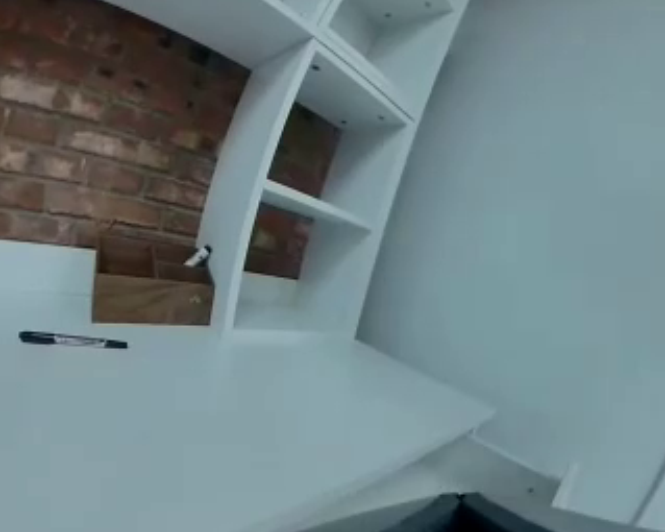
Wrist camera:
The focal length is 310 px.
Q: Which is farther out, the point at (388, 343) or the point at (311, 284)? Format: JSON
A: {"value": "point at (388, 343)"}
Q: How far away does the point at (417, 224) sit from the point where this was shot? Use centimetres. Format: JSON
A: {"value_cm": 102.7}
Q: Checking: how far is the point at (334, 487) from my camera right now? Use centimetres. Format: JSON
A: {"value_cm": 22.3}
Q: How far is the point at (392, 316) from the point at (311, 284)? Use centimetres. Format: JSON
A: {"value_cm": 35.1}
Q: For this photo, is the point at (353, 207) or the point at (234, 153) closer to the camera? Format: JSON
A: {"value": "point at (234, 153)"}
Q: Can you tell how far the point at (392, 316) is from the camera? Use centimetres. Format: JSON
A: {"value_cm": 103.9}
